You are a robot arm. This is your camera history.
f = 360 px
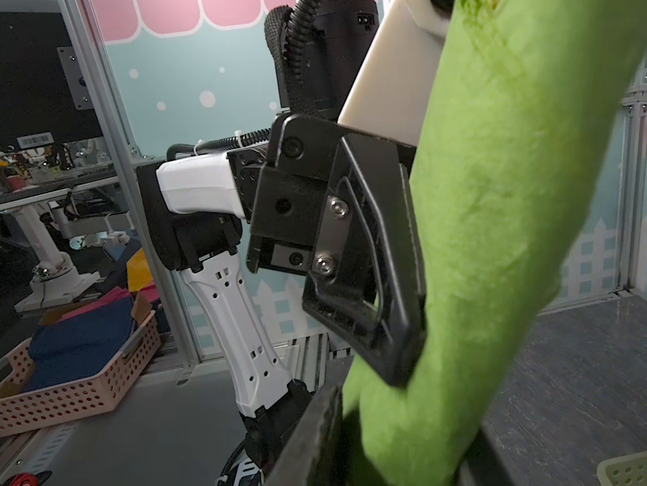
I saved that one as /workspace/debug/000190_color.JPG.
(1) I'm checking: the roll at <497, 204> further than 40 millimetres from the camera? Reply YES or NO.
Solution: YES
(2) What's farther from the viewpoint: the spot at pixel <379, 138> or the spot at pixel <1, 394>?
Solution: spot at pixel <1, 394>
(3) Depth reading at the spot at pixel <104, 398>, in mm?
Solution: 796
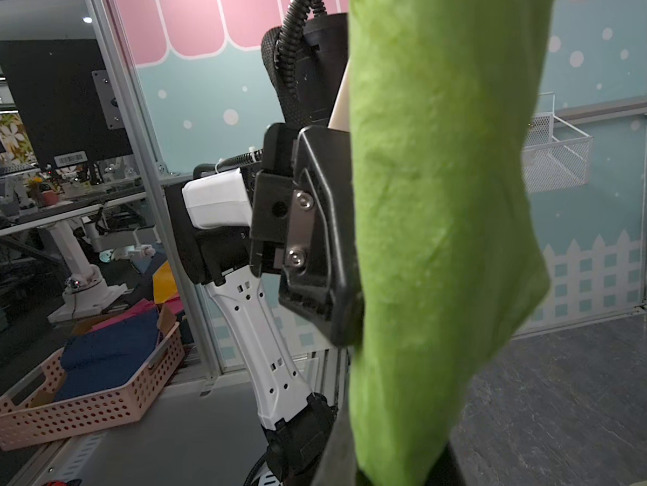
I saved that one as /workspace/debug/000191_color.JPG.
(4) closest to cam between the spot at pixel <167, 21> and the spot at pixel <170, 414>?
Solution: spot at pixel <167, 21>
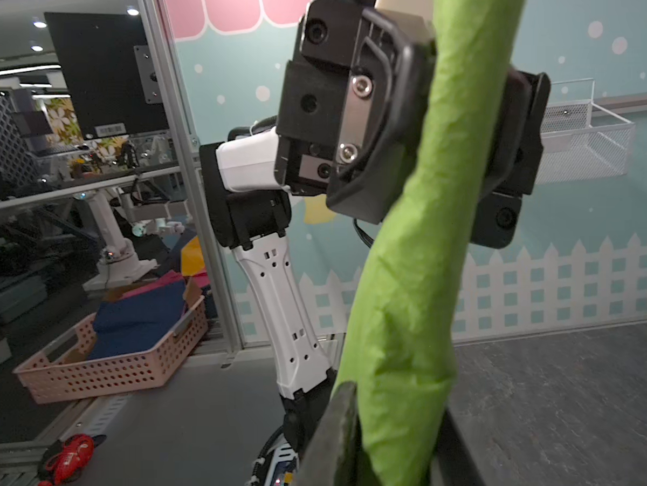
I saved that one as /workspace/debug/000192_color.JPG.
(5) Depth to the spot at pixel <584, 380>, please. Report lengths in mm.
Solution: 574
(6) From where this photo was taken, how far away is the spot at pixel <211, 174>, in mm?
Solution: 455
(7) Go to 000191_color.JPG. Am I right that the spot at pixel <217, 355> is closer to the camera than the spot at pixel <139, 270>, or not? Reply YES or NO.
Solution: YES
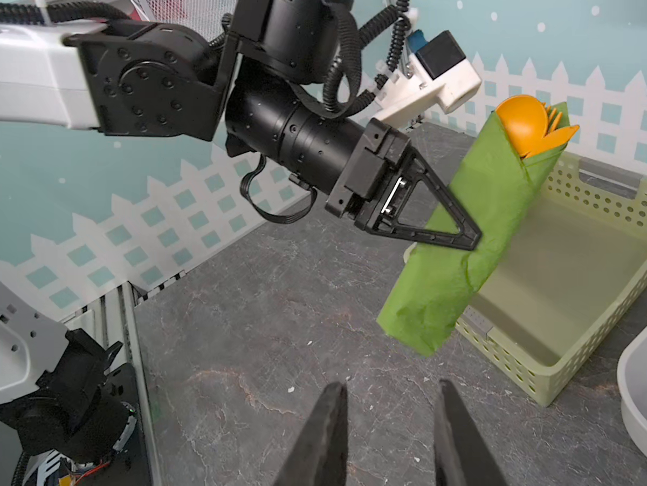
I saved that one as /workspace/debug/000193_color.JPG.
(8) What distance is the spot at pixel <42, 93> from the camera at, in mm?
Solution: 248
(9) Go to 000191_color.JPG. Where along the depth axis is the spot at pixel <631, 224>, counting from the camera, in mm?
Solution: 704
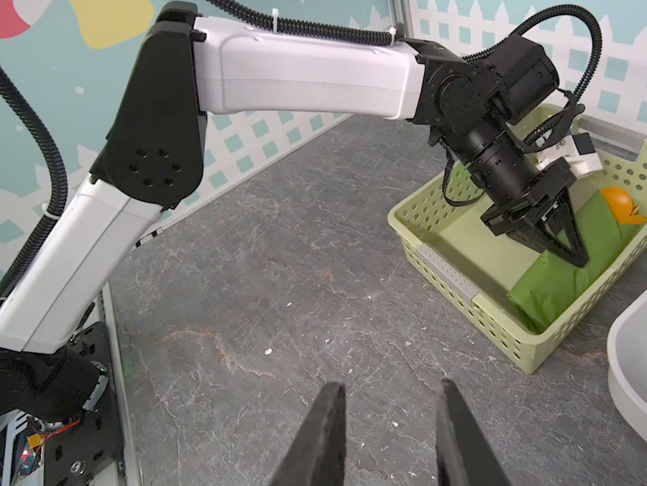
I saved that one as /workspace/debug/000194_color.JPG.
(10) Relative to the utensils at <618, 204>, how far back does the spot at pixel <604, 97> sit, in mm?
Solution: 102
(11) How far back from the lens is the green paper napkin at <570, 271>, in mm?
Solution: 354
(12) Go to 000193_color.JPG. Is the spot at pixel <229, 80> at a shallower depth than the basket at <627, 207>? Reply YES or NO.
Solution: YES
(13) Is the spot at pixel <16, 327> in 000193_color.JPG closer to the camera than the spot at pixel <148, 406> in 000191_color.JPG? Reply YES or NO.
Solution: YES
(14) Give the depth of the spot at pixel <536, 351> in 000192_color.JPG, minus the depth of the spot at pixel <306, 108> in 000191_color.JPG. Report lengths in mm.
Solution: 443
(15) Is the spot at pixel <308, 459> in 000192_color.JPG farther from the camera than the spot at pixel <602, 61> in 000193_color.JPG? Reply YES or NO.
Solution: NO
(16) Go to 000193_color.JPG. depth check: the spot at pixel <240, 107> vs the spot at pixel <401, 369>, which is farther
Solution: spot at pixel <401, 369>
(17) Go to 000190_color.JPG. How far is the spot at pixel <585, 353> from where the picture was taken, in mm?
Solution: 622
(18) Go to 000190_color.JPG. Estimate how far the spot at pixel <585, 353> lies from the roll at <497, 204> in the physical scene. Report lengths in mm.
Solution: 757
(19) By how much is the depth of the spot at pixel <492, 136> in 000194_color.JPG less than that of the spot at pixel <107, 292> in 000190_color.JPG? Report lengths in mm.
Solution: 645
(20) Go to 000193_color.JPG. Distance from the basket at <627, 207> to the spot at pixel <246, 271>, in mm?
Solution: 598
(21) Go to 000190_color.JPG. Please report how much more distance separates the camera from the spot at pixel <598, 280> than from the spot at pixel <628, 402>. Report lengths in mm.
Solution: 267
